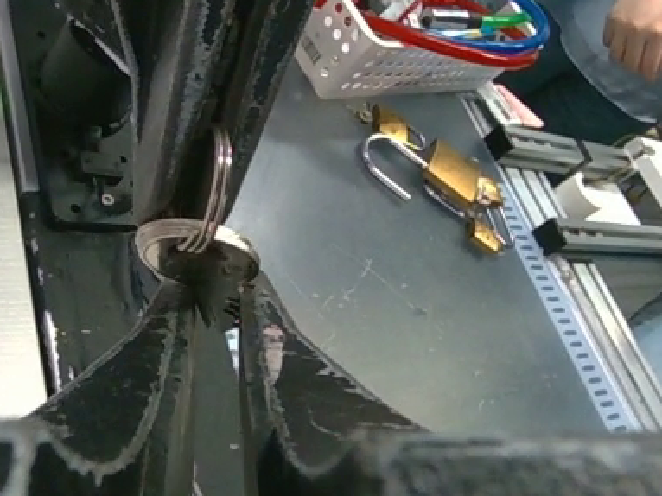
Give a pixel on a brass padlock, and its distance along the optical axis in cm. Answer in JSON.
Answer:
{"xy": [443, 171], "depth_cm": 68.6}

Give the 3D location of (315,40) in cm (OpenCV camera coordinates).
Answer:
(-1.5, -18.0, 63.8)

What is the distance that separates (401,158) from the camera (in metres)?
0.681

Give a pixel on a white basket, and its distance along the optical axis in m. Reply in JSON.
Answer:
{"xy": [356, 61], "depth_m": 0.616}

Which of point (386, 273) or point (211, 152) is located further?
point (386, 273)

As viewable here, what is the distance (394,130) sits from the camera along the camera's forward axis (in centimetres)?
68.3

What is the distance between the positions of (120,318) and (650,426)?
50.4cm

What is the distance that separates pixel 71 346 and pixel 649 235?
2.253ft

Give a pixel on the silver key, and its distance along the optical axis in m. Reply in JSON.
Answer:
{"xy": [206, 254], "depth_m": 0.119}

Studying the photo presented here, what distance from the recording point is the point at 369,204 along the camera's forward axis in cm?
62.1

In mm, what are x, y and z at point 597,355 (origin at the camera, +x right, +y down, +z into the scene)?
(235, 94, 718)

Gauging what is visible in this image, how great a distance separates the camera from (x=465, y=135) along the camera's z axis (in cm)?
77.9

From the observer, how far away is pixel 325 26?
62.3 centimetres

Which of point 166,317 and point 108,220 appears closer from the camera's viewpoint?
point 166,317

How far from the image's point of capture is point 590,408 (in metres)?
0.663

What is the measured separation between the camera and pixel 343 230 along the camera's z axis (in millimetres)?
582

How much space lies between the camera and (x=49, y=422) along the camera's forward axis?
75 millimetres

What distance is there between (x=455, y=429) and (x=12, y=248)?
325 millimetres

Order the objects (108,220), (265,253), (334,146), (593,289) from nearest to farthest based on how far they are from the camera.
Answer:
1. (108,220)
2. (265,253)
3. (334,146)
4. (593,289)

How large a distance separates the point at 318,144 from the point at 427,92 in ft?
0.644
